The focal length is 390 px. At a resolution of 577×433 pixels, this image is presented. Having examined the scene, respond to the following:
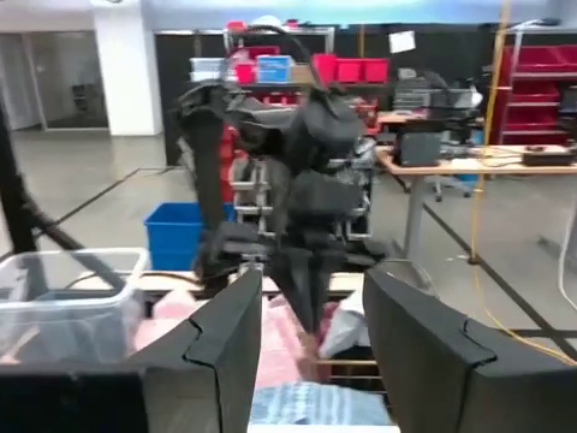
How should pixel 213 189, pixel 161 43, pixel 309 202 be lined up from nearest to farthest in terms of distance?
pixel 309 202
pixel 213 189
pixel 161 43

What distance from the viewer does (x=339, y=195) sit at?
37.1cm

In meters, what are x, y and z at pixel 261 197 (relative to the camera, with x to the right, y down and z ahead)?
(-0.170, -0.115, 2.413)

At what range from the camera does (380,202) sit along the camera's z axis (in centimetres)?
398.2

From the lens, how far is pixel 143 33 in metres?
4.995

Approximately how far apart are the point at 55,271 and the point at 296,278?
22.64 inches

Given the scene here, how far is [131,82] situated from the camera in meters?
5.189

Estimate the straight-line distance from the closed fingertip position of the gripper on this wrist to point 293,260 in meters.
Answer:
0.269

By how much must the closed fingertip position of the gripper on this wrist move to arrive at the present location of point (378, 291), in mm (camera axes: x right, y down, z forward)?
(15, -2, -17)

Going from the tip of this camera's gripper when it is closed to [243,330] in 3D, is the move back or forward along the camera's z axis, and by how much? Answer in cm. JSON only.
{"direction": "back", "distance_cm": 3.2}

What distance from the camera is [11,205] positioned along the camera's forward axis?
0.678 meters

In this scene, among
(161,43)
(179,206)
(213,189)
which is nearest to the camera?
(213,189)

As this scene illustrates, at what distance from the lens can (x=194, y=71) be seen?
278.1 cm

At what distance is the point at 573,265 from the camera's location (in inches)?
107.64

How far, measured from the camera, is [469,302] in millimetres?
2323

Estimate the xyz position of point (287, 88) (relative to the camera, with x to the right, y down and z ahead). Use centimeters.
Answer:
(-0.6, -72.6, 221.9)

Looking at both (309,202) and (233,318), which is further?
(309,202)

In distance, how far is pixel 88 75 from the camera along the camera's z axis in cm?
505.4

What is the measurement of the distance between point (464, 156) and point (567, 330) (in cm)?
109.1

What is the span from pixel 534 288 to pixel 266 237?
8.698 ft

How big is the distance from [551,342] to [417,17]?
163.40 inches

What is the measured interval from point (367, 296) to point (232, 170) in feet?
8.020

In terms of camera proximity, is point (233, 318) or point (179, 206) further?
point (179, 206)

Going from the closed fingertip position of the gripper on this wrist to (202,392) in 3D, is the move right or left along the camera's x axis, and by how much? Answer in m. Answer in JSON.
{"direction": "left", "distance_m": 0.018}

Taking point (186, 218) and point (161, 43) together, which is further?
point (161, 43)

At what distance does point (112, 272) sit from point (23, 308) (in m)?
0.186

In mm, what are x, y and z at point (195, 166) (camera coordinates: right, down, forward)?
(-165, -88, 681)
